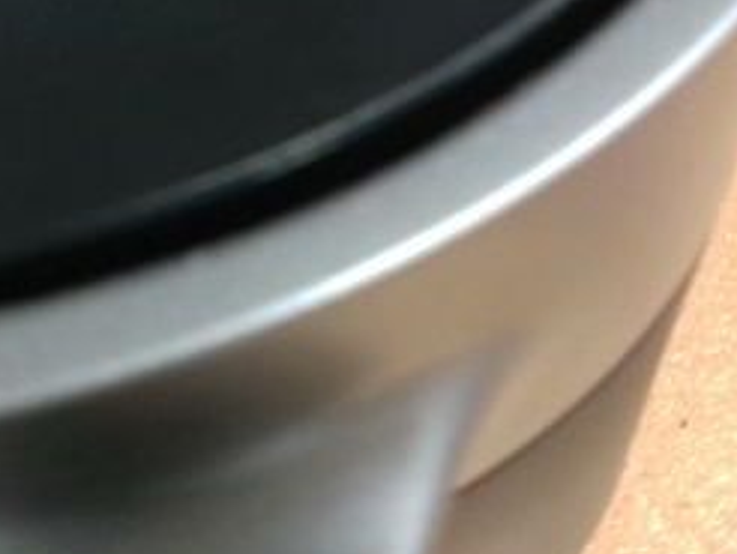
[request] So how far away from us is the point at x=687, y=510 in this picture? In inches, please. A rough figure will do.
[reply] 13 in
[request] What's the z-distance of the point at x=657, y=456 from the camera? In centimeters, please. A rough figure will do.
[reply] 34 cm
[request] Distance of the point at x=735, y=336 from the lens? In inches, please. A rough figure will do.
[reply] 14 in
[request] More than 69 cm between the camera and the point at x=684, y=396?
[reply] no
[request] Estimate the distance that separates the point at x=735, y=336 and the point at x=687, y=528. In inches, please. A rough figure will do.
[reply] 3 in
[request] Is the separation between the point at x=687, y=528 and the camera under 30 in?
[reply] yes
